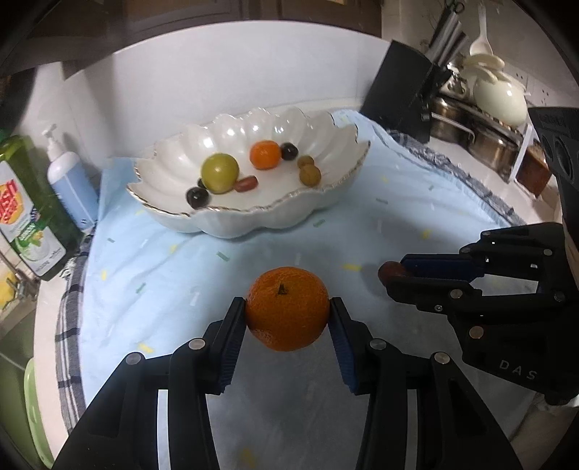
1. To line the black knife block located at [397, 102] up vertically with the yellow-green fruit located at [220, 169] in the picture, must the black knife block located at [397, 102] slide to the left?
yes
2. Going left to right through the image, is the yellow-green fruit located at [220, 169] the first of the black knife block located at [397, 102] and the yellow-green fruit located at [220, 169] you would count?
yes
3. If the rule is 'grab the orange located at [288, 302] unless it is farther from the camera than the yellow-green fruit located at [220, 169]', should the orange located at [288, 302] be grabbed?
yes
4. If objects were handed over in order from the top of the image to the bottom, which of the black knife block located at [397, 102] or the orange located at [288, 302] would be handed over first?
the black knife block
